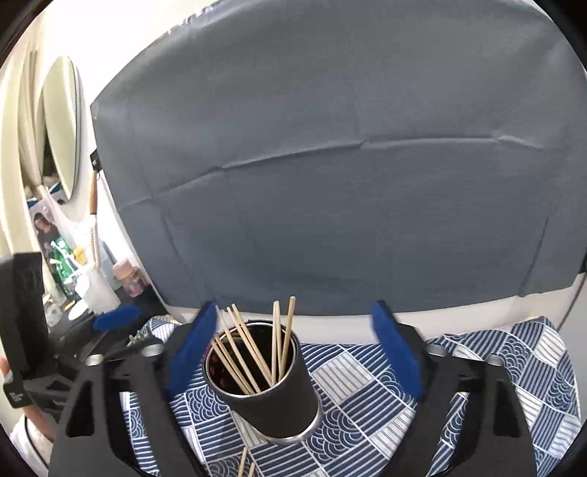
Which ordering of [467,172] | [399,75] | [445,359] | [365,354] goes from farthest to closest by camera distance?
[365,354]
[467,172]
[399,75]
[445,359]

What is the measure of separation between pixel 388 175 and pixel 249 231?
0.23 m

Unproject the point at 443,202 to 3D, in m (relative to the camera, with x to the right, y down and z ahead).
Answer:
(0.210, -0.052, 0.269)

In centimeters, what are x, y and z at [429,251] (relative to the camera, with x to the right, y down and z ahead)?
(21.0, 1.8, 30.9)

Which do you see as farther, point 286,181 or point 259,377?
point 286,181

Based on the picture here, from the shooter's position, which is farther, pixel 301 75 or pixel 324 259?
pixel 324 259

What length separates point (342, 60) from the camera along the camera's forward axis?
0.716 feet

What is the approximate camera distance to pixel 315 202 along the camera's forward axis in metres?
0.32

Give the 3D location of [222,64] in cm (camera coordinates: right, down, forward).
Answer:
(-10.3, -25.6, 25.1)

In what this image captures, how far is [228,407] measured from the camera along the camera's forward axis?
28.6cm

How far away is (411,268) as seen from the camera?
33.1 cm

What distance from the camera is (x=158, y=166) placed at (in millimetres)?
363

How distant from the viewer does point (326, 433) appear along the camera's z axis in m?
0.23

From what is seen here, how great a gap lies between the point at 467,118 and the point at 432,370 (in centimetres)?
30.9

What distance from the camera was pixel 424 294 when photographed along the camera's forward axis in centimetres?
34.8

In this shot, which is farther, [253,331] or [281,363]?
[253,331]

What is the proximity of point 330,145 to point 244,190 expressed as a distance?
0.483 feet

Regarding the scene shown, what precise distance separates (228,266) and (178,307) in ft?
0.94

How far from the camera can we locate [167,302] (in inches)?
23.03

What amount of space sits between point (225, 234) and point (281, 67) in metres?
0.29

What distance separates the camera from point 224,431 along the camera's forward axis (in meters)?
0.24

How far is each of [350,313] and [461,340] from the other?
0.724ft

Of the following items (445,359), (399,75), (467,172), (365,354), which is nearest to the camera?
(445,359)
